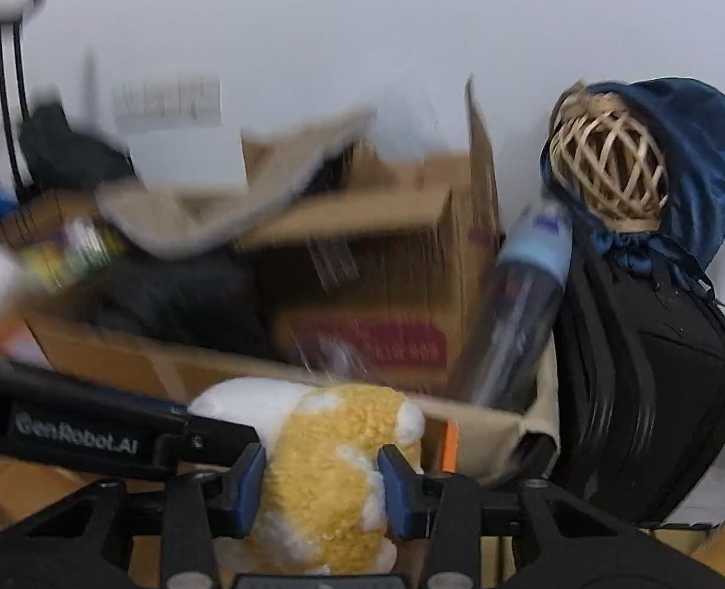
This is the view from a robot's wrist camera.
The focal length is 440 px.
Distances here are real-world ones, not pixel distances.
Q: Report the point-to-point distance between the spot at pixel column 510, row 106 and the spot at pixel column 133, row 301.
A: 23.9 in
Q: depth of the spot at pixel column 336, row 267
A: 16.1 in
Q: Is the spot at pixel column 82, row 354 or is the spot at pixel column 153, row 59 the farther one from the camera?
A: the spot at pixel column 153, row 59
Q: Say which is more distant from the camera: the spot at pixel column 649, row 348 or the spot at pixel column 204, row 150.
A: the spot at pixel column 204, row 150
